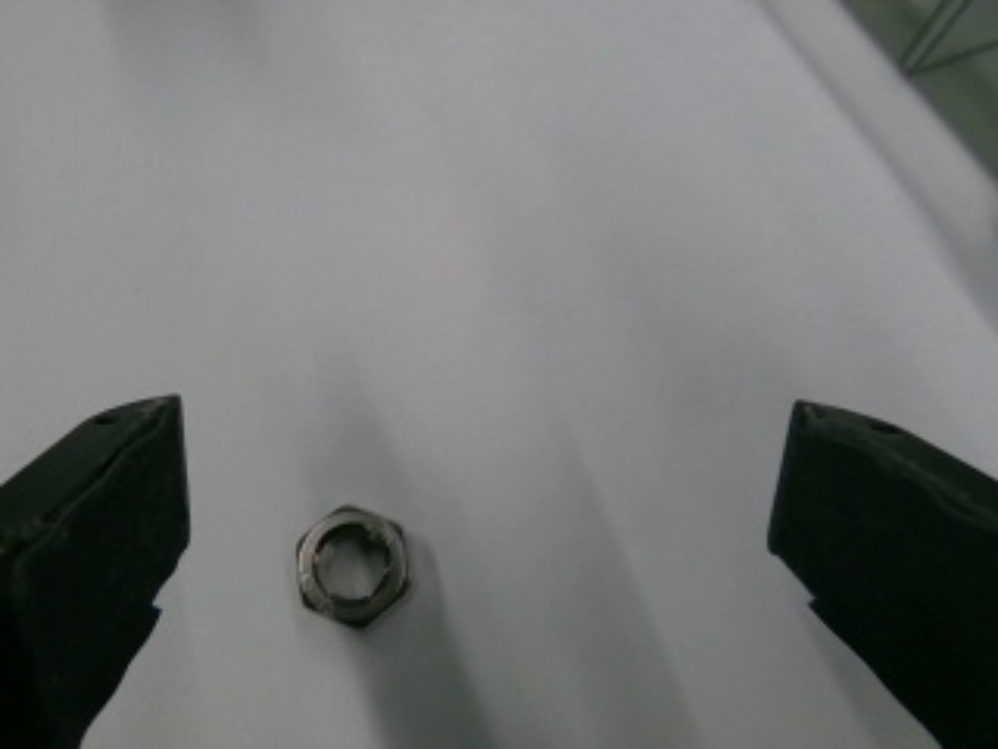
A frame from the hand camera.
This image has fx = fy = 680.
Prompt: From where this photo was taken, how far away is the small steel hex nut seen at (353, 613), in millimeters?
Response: 122 mm.

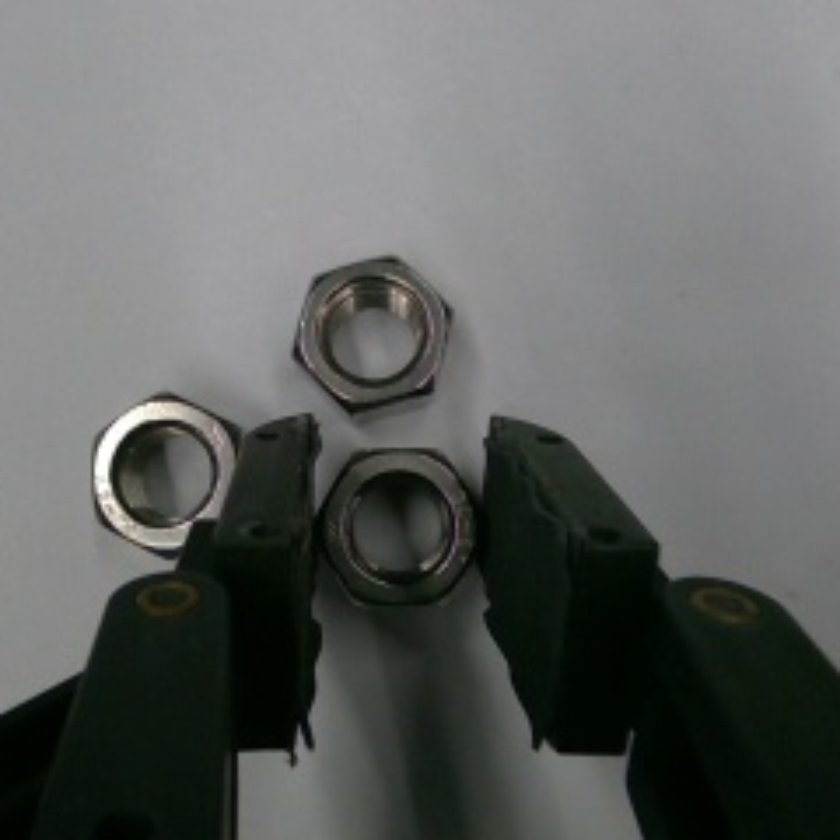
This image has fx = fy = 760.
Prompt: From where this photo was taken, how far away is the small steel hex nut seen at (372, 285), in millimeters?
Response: 109 mm.

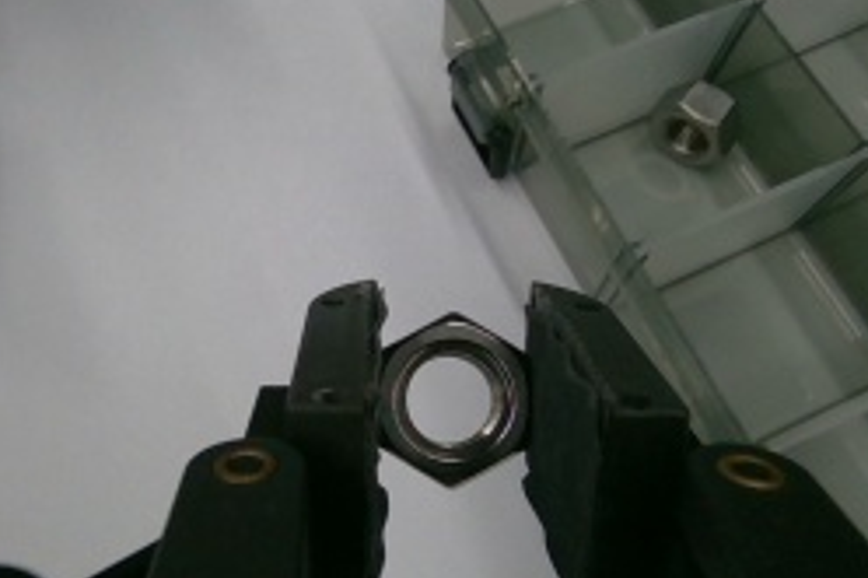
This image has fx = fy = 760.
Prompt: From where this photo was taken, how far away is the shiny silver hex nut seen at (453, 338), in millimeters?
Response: 90 mm.

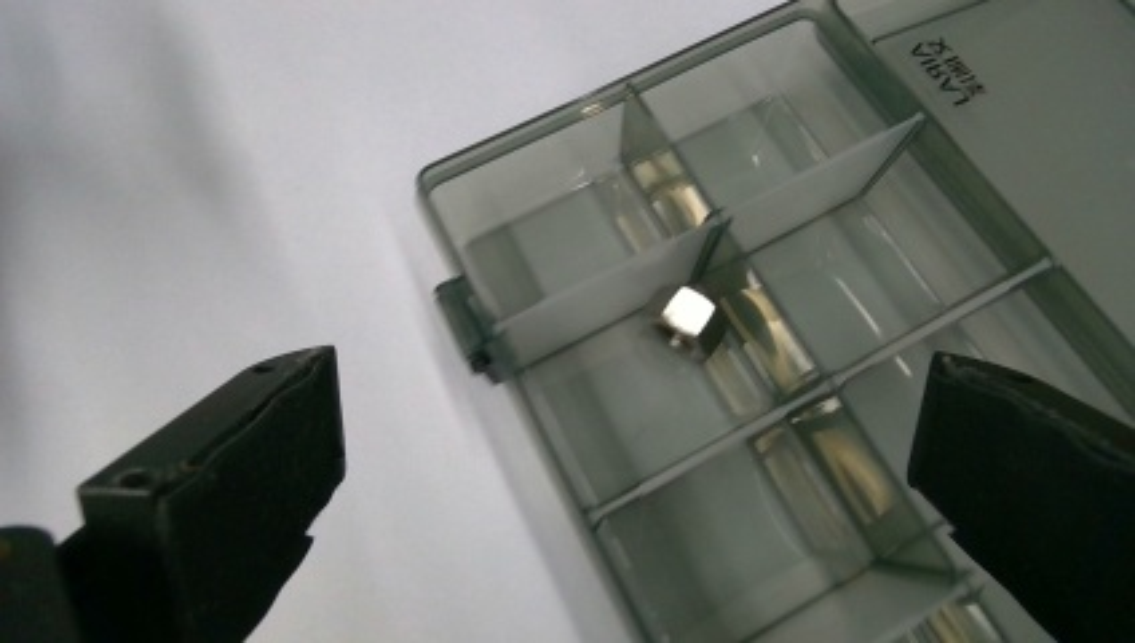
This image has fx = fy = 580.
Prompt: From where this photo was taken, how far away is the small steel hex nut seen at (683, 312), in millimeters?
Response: 161 mm.

